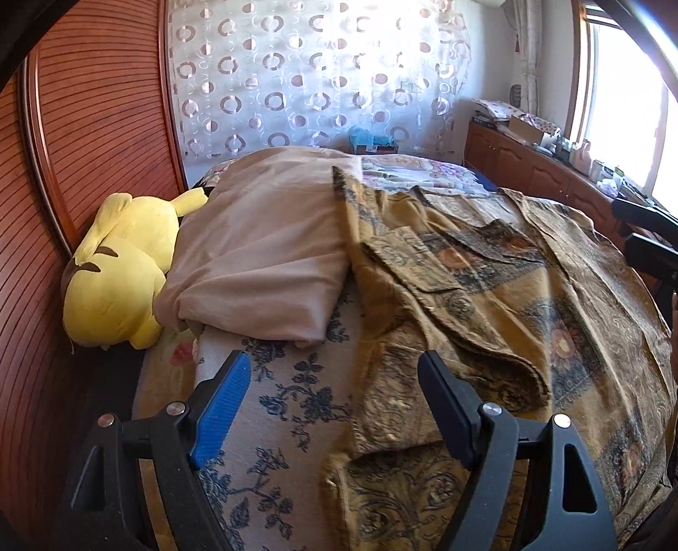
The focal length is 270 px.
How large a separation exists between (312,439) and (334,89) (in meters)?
1.954

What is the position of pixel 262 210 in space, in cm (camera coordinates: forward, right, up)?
(22.5, -6.7, 5.7)

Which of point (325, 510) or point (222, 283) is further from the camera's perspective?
point (222, 283)

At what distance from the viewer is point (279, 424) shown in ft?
0.417

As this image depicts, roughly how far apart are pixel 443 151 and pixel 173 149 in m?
1.890

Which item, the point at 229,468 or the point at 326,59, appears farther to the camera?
the point at 326,59

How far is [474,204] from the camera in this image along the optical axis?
0.335 meters

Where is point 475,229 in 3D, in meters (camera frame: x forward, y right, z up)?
(0.280, 0.159, 0.055)

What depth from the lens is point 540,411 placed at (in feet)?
0.366

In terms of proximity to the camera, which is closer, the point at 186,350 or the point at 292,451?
the point at 292,451

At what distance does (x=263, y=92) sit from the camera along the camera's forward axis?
1437mm

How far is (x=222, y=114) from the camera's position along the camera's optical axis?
1473mm

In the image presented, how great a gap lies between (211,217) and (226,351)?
0.139 meters

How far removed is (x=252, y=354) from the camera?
160mm

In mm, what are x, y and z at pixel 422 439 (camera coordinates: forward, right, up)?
(113, 43, -83)

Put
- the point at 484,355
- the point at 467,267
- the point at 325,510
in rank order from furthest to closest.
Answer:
the point at 467,267, the point at 484,355, the point at 325,510

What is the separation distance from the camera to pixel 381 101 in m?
1.619

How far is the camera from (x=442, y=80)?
58.03 inches

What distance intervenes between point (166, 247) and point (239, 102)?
1.523 meters

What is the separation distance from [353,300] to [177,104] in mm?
1994

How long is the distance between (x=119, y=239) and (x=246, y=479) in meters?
0.502

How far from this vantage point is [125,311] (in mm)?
340

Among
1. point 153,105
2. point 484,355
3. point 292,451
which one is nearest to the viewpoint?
point 292,451
